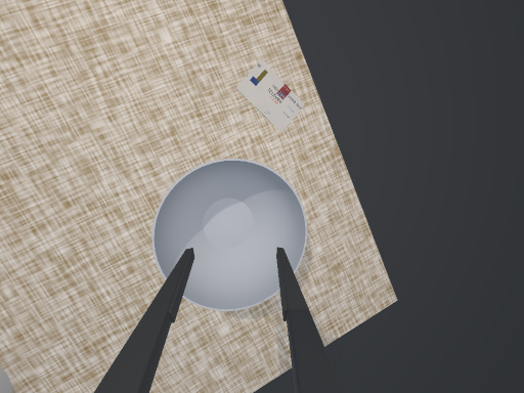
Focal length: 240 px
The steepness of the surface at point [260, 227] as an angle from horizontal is 37°.
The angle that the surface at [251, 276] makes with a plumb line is 32°.
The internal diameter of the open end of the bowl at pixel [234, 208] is 162 millimeters.
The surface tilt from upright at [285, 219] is 31°.
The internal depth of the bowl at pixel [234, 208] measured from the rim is 77 millimeters.
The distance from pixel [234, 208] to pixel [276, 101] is 160 millimeters.
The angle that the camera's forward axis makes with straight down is 13°.
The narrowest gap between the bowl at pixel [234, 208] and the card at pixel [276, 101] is 84 millimeters.
